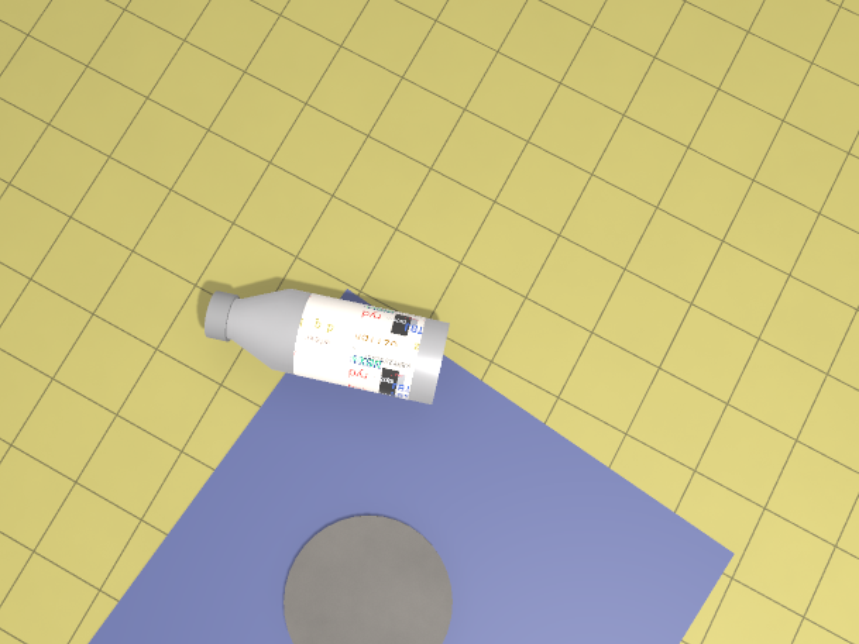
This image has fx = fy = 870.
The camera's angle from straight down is 11 degrees.
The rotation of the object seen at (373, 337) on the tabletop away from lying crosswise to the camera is 12 degrees.
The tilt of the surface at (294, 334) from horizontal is 13 degrees.
